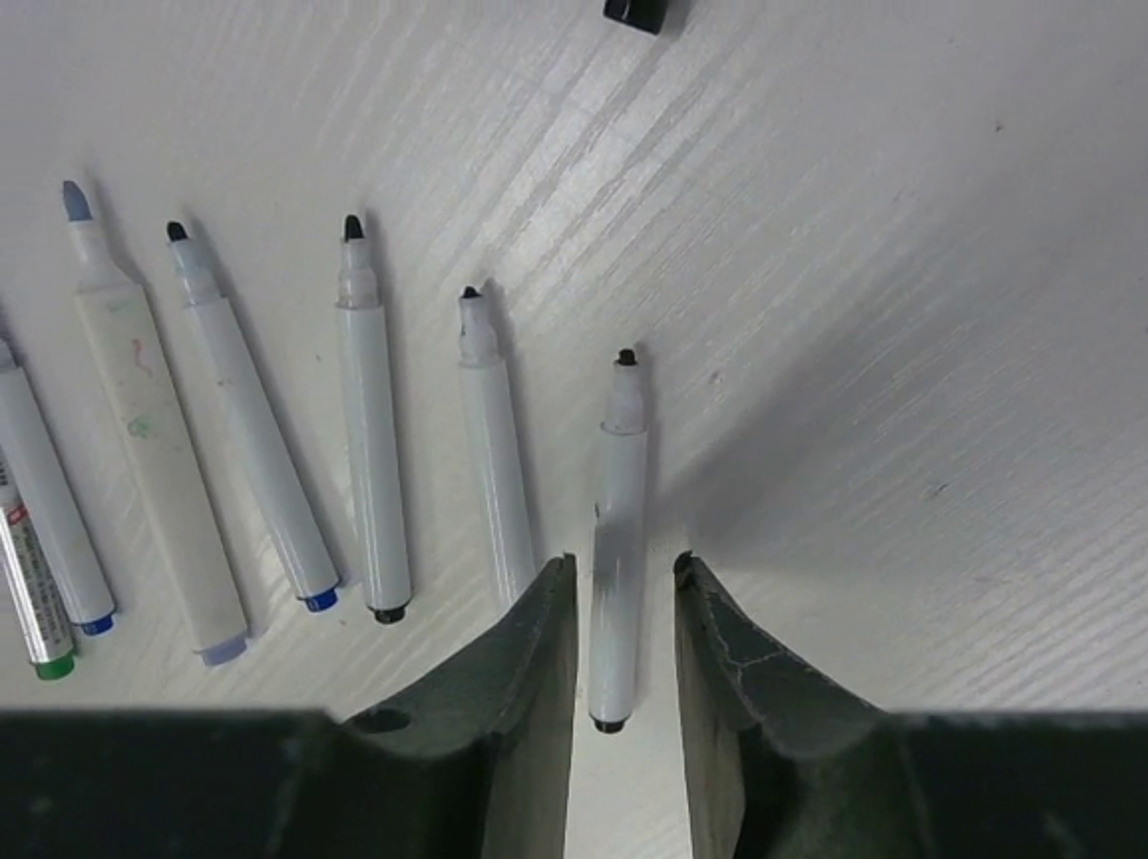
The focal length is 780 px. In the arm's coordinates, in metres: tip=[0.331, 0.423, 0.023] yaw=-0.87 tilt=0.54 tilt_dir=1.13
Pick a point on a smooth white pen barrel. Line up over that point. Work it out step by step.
Smooth white pen barrel: at (621, 502)
Going straight down, the gripper lands at: (636, 549)
Error right in the image ≈ -0.003 m
Error up in the image ≈ 0.010 m
Image right, in the arm's axes = (cos(yaw), sin(yaw)) = (cos(-0.87), sin(-0.87)) = (0.645, -0.764)
Image up, in the arm's axes = (-sin(yaw), cos(yaw)) = (0.764, 0.645)
Move = error right × image right + error up × image up = -0.003 × (0.645, -0.764) + 0.010 × (0.764, 0.645) = (0.006, 0.009) m
Goal = tip + move = (0.331, 0.423) + (0.006, 0.009) = (0.337, 0.432) m
Distance to move = √(0.006² + 0.009²) = 0.011 m
Already lined up (within 0.02 m)? 0.011 < 0.02, so yes
